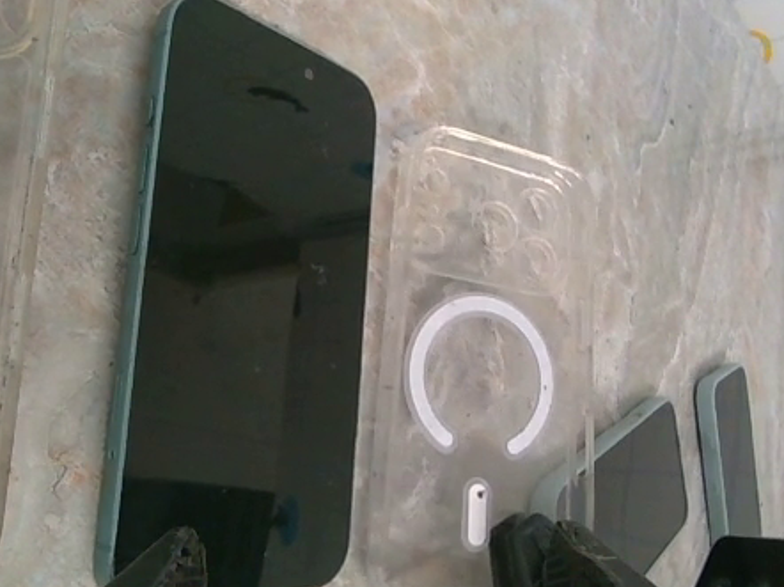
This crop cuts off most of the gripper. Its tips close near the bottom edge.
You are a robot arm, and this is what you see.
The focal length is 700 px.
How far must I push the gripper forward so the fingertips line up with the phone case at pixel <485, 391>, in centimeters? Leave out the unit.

15.1

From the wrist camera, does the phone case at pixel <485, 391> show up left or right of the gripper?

right

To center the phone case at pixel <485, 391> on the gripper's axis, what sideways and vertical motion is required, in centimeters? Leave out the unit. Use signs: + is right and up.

[4.2, -7.0]

